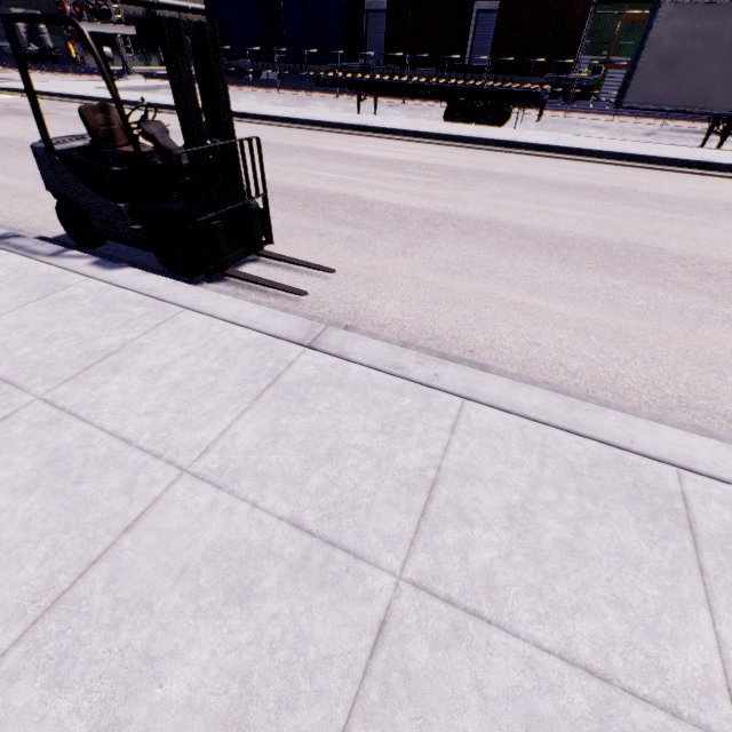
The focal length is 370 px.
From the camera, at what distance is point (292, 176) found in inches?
314

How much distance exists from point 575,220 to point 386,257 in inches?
152

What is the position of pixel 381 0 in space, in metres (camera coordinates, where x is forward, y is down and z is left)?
(25.62, -25.58, -1.08)

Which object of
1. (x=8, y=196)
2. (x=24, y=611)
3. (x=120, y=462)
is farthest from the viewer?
(x=8, y=196)

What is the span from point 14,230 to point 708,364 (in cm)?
827

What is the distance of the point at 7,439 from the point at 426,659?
2507 millimetres

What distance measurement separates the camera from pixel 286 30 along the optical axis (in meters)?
24.6

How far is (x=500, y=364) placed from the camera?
3.23 m

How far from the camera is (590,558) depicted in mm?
1716

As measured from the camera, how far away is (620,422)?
7.72 feet

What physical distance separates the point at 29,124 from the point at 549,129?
20218 millimetres

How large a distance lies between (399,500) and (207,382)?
60.5 inches

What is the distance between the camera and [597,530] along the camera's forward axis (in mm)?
1823

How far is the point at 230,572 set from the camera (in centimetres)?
162

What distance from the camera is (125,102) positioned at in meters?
16.1

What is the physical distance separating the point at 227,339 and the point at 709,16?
1710cm

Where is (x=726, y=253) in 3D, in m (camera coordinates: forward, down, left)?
(5.43, -1.67, -5.35)

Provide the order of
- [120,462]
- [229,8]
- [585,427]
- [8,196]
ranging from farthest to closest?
[229,8]
[8,196]
[585,427]
[120,462]

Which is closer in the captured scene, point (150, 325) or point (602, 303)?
point (150, 325)

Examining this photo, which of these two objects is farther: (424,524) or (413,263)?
(413,263)

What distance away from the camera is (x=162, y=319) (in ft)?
10.2

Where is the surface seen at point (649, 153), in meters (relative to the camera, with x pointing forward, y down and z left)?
(10.08, -5.84, -7.79)
